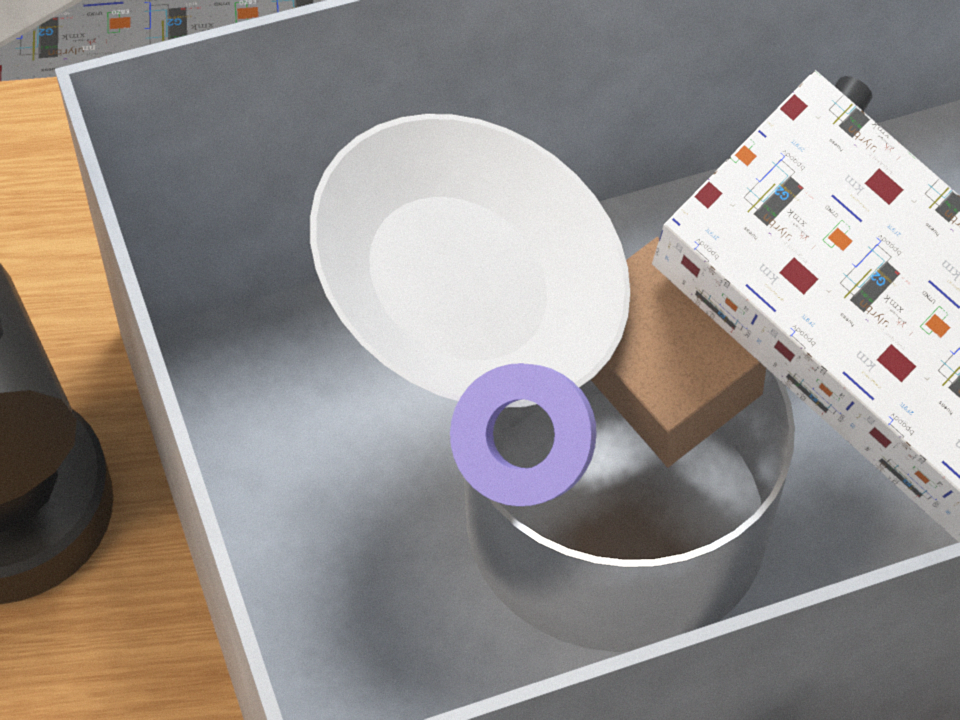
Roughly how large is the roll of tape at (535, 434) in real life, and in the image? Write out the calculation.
Real span ≈ 6.7 cm
Edges: (450, 434), (596, 434)
Span in pixels = 596 - 450 = 146 px
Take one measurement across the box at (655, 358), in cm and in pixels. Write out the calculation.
Real span ≈ 6.9 cm
Edges: (608, 398), (708, 315)
Span in pixels = sqrt((708 - 608)^2 + (398 - 315)^2) = 130 px
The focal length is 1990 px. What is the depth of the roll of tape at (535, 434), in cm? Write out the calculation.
Depth = focal length * real span / span in pixels = 1990 * 6.7 / 146 = 91.3 cm
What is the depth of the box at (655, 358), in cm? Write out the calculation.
Depth = focal length * real span / span in pixels = 1990 * 6.9 / 130 = 105.6 cm
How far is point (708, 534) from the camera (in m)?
1.078
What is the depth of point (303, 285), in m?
1.182
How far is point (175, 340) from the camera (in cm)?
115.8
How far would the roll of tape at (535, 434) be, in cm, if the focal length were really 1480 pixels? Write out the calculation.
Depth = focal length * real span / span in pixels = 1480 * 6.7 / 146 = 67.9 cm
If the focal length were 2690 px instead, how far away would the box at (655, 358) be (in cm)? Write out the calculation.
Depth = focal length * real span / span in pixels = 2690 * 6.9 / 130 = 142.8 cm
